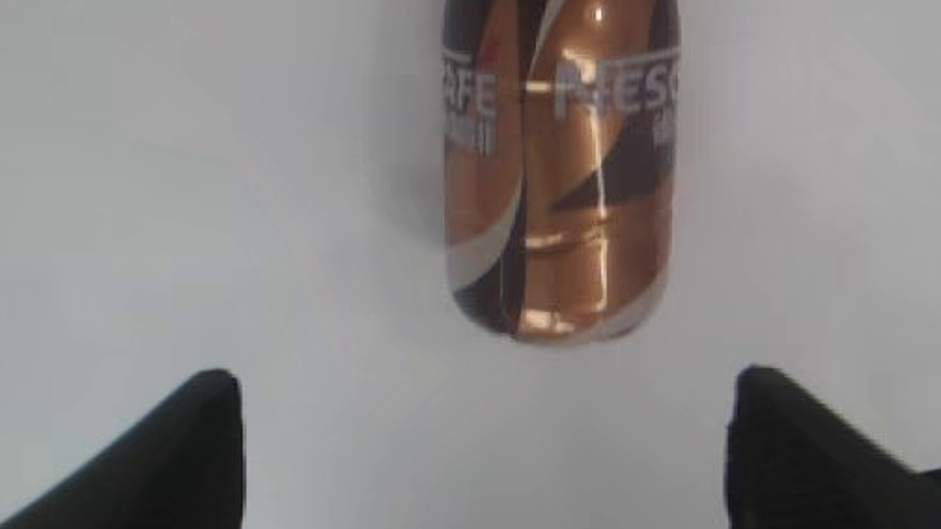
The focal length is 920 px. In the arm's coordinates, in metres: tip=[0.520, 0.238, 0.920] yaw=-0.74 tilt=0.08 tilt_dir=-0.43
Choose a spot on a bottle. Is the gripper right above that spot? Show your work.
Bottle: pixel (559, 42)
Where the gripper would land: (450, 178)
Error right in the picture: about 0.022 m
Error up in the picture: about 0.035 m
Picture right, in the arm's axes = (cos(yaw), sin(yaw)) = (cos(-0.74), sin(-0.74)) = (0.738, -0.674)
Picture up, in the arm's axes = (-sin(yaw), cos(yaw)) = (0.674, 0.738)
Move = error right * picture right + error up * picture up = 0.022 * (0.738, -0.674) + 0.035 * (0.674, 0.738) = (0.040, 0.011) m
Goal = tip + move = (0.520, 0.238) + (0.040, 0.011) = (0.560, 0.249) m
Length of the move = sqrt(0.040^2 + 0.011^2) = 0.041 m
Lined up (within 0.02 m)? 0.041 >= 0.02, so no
